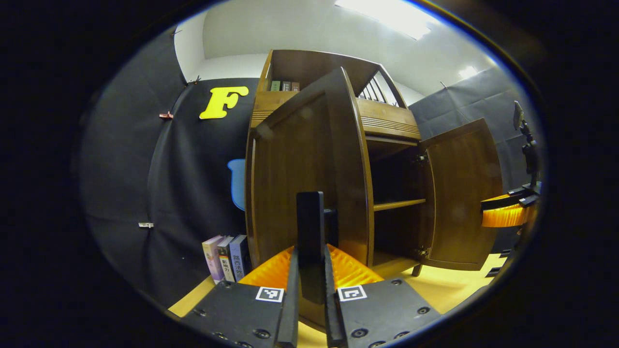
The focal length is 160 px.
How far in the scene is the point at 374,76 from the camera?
686mm

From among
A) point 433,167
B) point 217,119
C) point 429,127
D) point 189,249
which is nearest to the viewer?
point 433,167

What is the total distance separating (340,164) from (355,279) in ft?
0.39

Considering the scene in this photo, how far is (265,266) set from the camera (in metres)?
0.10

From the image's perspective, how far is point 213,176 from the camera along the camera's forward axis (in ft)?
2.39

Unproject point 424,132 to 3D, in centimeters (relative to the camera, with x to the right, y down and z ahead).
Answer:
(101.6, -42.8, 102.4)

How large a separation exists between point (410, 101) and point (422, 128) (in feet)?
3.58

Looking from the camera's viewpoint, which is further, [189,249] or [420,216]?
[189,249]

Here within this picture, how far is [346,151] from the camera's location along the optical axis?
5.97 inches

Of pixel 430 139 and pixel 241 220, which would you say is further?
pixel 241 220

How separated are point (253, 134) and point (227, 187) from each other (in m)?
0.53

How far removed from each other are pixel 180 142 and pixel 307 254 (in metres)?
0.99

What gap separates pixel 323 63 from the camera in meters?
0.62

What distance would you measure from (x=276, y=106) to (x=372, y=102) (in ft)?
1.05

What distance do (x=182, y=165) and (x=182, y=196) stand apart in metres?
0.20

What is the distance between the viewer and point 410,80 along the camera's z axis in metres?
1.64

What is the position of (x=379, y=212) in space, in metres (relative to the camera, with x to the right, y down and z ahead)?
(0.360, 0.216, 0.703)

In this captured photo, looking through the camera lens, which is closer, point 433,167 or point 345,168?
point 345,168

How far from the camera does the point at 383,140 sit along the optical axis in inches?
16.88

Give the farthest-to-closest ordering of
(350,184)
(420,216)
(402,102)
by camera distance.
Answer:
(402,102), (420,216), (350,184)

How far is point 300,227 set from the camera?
125mm

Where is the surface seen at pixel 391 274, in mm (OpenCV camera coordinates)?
(288, 389, 372)

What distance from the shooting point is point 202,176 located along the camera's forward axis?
0.70 meters
